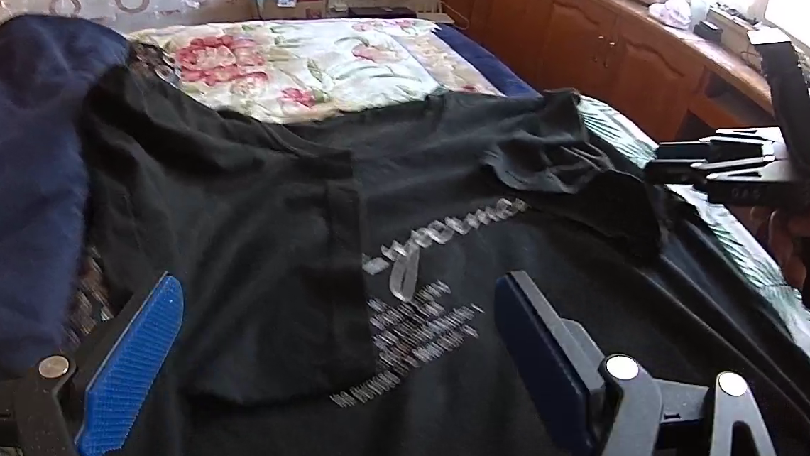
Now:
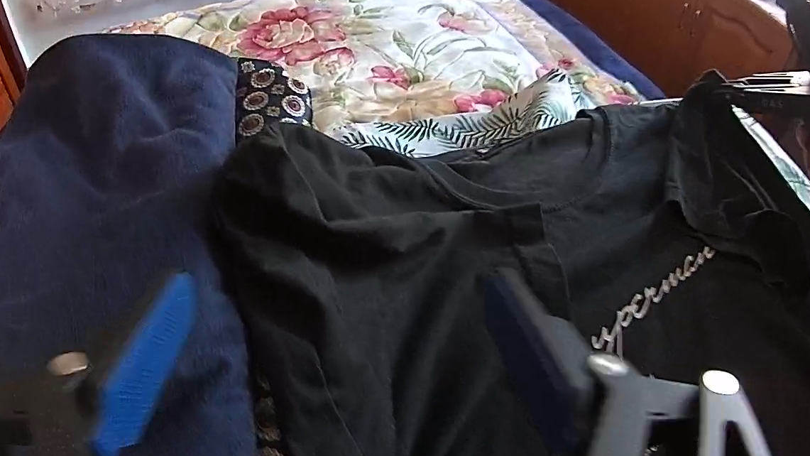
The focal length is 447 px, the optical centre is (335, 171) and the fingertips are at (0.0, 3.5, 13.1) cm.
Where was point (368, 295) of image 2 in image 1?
[192, 196]
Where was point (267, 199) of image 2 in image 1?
[112, 94]
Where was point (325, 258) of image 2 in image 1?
[157, 155]
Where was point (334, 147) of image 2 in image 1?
[188, 100]
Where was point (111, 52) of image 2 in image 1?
[42, 26]
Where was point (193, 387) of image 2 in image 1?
[47, 200]
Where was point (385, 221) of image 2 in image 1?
[209, 140]
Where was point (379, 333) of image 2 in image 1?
[196, 221]
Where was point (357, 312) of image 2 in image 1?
[179, 203]
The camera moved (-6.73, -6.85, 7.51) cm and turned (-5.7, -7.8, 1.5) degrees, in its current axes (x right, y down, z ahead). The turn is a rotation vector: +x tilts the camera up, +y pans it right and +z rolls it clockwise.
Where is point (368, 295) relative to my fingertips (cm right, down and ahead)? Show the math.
Same point in image 1: (192, 196)
Lens distortion: small
Corrected for the turn = (192, 196) rotated by (5.7, 7.8, -1.5) degrees = (257, 154)
Shift in y = 154 − 295 = -141 px
Pixels from centre = 154 − 171 = -17 px
Depth = (focal length × move down − pixels from centre × move ahead) / shift = (447 × (-6.85) − (-17) × 7.51) / (-141) = (-3061.95 − (-127.67)) / (-141) = -2934.28 / (-141) = 20.8 cm
Right of the camera = (x − centre x) × depth / focal length = (368 − 335) × 20.8 / 447 = 1.5 cm
Down from the camera = (y − centre y) × depth / focal length = (295 − 171) × 20.8 / 447 = 5.8 cm
Offset = (right, down, depth) − fingertips = (1.5, 5.8, 20.8) − (0.0, 3.5, 13.1) = (1.5, 2.3, 7.7) cm
Between the fingers? no
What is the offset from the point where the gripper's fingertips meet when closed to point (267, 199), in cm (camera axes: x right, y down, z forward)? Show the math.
Same point in image 1: (112, 94)
Lens distortion: noticeable, but triangulation still works here
Corrected for the turn = (112, 94) rotated by (5.7, 7.8, -1.5) degrees = (177, 58)
Shift in y = 58 − 199 = -141 px
Pixels from centre = 58 − 171 = -113 px
Depth = (focal length × move down − pixels from centre × move ahead) / shift = (447 × (-6.85) − (-113) × 7.51) / (-141) = (-3061.95 − (-848.63)) / (-141) = -2213.32 / (-141) = 15.7 cm
Right of the camera = (x − centre x) × depth / focal length = (267 − 335) × 15.7 / 447 = -2.4 cm
Down from the camera = (y − centre y) × depth / focal length = (199 − 171) × 15.7 / 447 = 1.0 cm
Offset = (right, down, depth) − fingertips = (-2.4, 1.0, 15.7) − (0.0, 3.5, 13.1) = (-2.4, -2.5, 2.6) cm
Between the fingers? no
